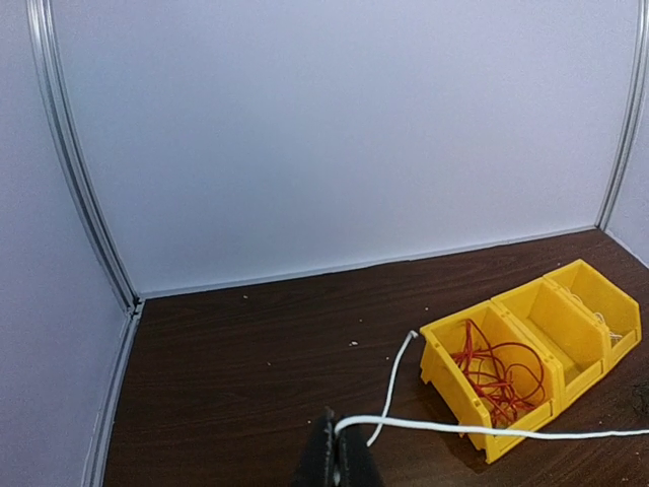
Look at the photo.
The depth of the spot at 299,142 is 524 millimetres.
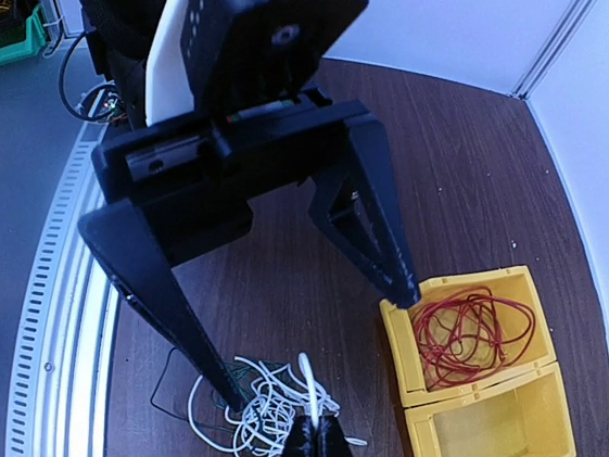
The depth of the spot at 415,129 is 565 millimetres.
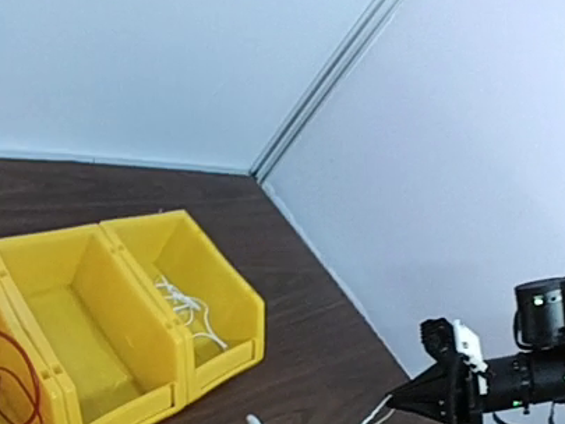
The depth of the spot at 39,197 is 501 millimetres.
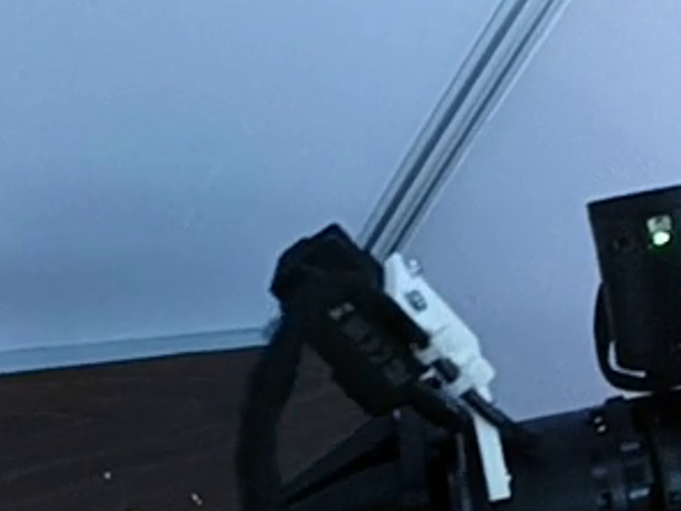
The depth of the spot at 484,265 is 654 millimetres.
